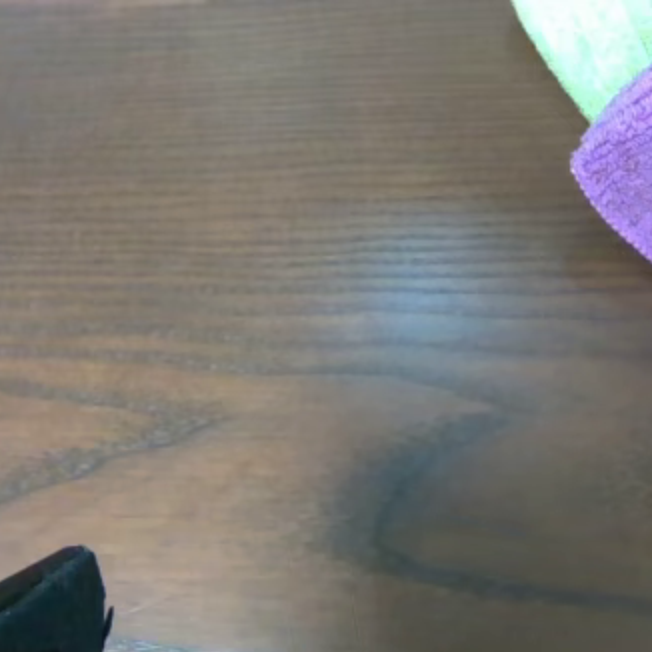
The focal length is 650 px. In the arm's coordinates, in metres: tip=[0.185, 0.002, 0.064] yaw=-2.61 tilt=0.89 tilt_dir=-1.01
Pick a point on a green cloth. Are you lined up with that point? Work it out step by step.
Green cloth: at (599, 39)
Where the gripper would land if lowered straight down: (419, 629)
Gap right in the image ≈ 0.061 m
Gap up in the image ≈ 0.177 m
Image right, in the arm's axes = (cos(yaw), sin(yaw)) = (cos(-2.61), sin(-2.61)) = (-0.862, -0.507)
Image up, in the arm's axes = (-sin(yaw), cos(yaw)) = (0.507, -0.862)
Move = gap right * image right + gap up * image up = 0.061 * (-0.862, -0.507) + 0.177 * (0.507, -0.862) = (0.037, -0.184) m
Goal = tip + move = (0.185, 0.002) + (0.037, -0.184) = (0.222, -0.182) m
Distance to move = sqrt(0.037^2 + (-0.184)^2) = 0.188 m
Lined up (within 0.02 m)? 0.188 >= 0.02, so no
